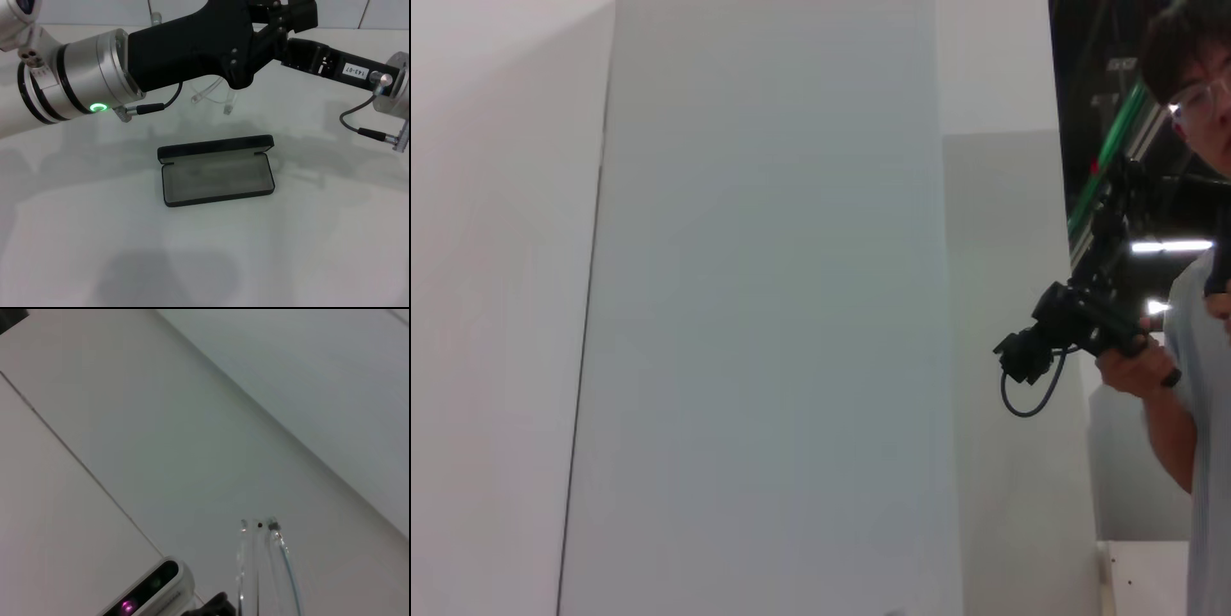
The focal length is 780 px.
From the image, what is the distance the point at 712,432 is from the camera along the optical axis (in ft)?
2.67

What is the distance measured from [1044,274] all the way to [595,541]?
5.056ft

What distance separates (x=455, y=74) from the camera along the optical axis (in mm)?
634

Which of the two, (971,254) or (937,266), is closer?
(937,266)

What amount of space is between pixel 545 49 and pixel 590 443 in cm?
40.7

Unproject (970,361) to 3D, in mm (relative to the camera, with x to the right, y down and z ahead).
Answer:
(386, 136, 2023)

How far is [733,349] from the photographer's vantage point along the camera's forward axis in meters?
0.84

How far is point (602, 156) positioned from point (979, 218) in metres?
1.39

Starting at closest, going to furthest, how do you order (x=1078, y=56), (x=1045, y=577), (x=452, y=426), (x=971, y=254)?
(x=452, y=426)
(x=1045, y=577)
(x=971, y=254)
(x=1078, y=56)

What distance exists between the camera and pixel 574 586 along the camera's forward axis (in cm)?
77.7

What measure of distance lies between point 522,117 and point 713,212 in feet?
0.75

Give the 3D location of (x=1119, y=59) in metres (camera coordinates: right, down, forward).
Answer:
(2.196, -1.828, 5.850)

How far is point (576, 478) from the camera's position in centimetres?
80.9

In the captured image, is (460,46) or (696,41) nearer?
(460,46)

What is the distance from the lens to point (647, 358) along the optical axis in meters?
0.84

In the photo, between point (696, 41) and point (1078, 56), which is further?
point (1078, 56)

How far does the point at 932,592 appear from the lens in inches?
29.94

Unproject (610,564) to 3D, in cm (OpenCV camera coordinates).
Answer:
(-20.9, 25.6, 78.1)

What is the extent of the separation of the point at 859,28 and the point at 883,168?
190 mm

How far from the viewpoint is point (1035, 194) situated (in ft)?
6.99

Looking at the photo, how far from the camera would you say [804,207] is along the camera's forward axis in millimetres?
888

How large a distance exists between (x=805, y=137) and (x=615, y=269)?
0.27 m

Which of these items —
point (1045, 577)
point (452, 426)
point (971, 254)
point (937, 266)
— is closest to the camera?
point (452, 426)
